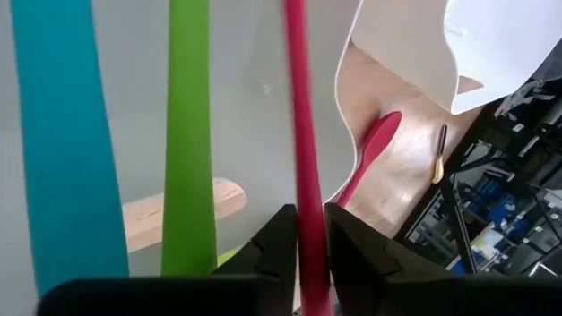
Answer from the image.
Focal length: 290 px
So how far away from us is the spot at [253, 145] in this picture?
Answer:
Roughly 20.4 cm
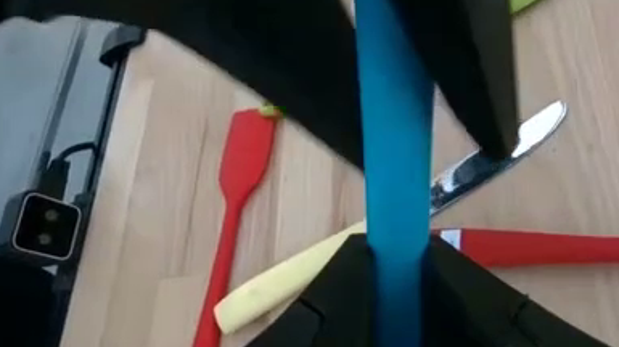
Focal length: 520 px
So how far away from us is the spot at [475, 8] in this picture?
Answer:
Roughly 8.1 cm
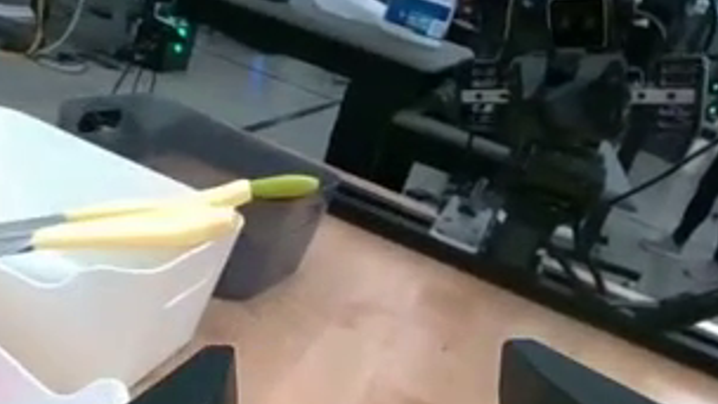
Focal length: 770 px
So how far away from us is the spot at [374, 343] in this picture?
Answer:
Roughly 53.6 cm
